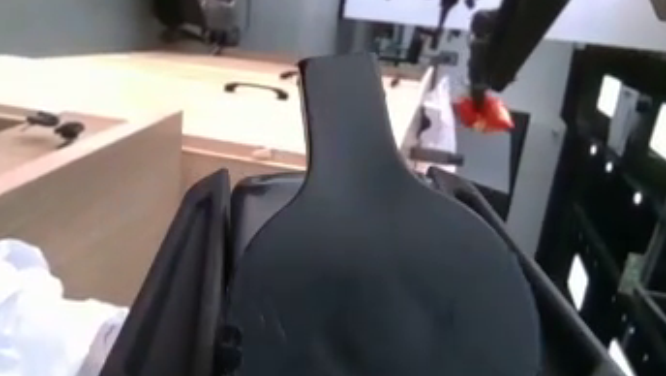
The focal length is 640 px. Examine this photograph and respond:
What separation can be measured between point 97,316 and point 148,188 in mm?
284

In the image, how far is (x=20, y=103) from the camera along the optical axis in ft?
3.028

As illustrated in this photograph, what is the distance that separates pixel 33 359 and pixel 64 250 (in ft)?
0.588

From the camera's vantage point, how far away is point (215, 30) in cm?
238.4

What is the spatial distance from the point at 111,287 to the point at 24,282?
246 mm

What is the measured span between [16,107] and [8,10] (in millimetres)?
775

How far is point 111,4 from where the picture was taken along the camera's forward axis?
77.45 inches

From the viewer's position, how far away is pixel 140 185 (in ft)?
2.244

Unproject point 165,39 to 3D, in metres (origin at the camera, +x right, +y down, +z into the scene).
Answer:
(-0.630, -0.557, 2.375)

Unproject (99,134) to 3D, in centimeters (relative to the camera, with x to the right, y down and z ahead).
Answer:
(-23.5, -5.4, 62.6)

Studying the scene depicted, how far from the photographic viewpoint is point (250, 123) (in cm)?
97.6

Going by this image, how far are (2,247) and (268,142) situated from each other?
1.576 feet

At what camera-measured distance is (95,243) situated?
0.601 meters

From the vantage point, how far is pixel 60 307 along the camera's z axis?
16.61 inches

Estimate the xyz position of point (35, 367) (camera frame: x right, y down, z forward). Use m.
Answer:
(-0.188, 0.114, 0.381)

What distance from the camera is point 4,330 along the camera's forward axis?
381mm

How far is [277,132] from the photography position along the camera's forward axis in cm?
92.9
